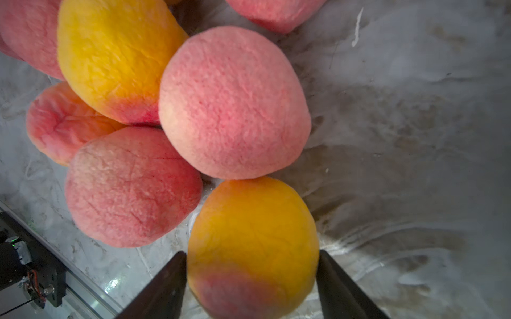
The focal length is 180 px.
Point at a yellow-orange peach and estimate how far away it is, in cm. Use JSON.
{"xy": [254, 234], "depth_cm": 7.6}
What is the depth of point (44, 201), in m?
0.266
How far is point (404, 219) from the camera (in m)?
0.102
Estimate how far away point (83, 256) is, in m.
0.242
